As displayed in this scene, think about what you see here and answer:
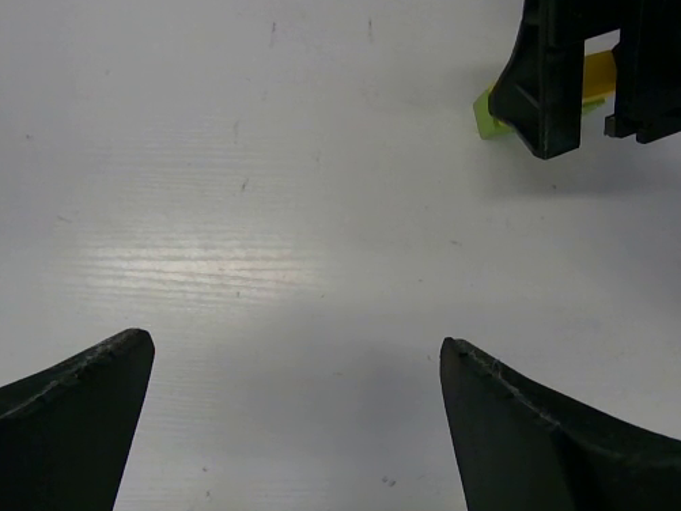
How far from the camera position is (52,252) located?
0.330m

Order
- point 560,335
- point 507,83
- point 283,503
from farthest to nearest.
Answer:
1. point 560,335
2. point 283,503
3. point 507,83

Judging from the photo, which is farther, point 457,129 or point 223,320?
point 457,129

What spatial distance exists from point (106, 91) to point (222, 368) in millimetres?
194

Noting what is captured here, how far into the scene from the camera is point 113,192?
1.108 ft

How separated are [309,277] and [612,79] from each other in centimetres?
21.6

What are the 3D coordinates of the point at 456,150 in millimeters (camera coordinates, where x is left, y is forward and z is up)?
(-77, 364, 70)

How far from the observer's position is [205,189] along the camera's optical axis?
344 millimetres

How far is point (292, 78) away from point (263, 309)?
153mm

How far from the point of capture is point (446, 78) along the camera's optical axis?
0.368m

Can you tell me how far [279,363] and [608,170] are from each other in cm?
25.7

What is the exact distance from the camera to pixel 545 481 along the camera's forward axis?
0.081m

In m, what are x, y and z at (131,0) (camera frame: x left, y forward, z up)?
(0.137, 0.351, 0.167)

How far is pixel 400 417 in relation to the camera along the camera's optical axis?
343 millimetres

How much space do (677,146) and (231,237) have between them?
311 millimetres

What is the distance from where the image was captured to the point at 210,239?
34.2cm

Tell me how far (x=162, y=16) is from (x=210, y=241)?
0.151 metres

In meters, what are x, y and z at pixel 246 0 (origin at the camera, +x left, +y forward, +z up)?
(0.062, 0.359, 0.168)

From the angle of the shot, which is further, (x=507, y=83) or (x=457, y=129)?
(x=457, y=129)

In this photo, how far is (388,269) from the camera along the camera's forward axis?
1.156ft

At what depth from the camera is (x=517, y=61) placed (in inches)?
10.99

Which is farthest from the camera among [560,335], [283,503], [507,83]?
[560,335]
